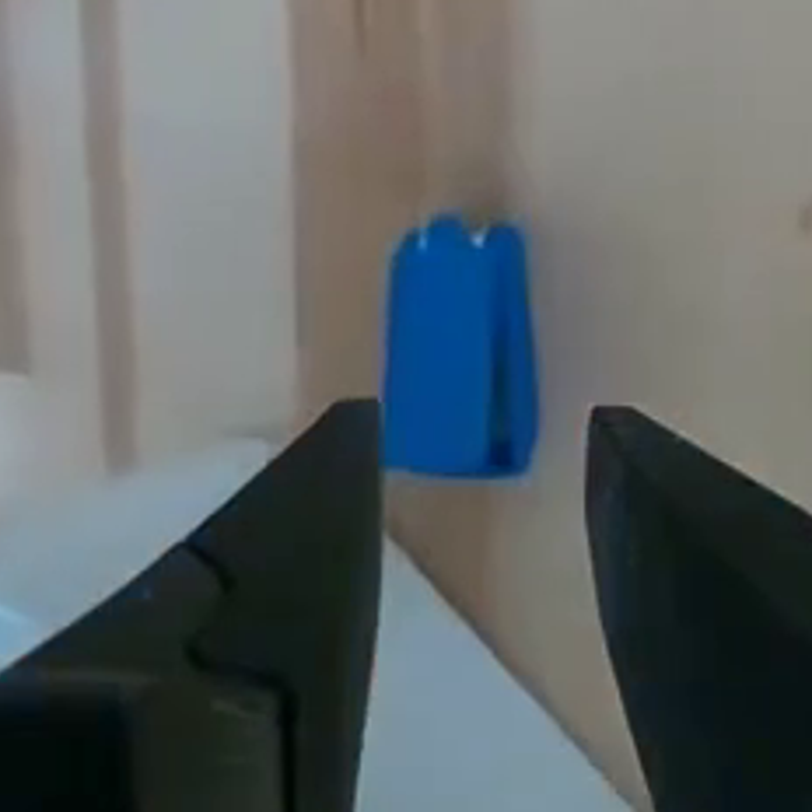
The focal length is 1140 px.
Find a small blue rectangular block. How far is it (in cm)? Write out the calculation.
Position in the image: (456, 351)
Opposite edges: (460, 215), (460, 477)
Apparent size = 477 - 215 = 262 px
Real size ≈ 3.9 cm
Distance from the camera = focal length × real size / apparent size = 1140 × 3.9 / 262 = 17.0 cm
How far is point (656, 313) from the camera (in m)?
0.174
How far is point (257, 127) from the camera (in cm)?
19.8
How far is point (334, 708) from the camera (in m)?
0.075
